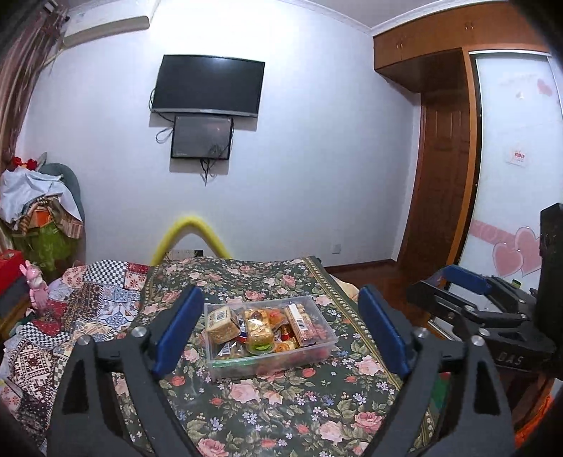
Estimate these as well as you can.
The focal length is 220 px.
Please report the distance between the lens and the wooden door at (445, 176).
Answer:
161.7 centimetres
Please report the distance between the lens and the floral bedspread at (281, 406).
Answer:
28.5 centimetres
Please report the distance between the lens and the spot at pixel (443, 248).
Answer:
165.5 centimetres
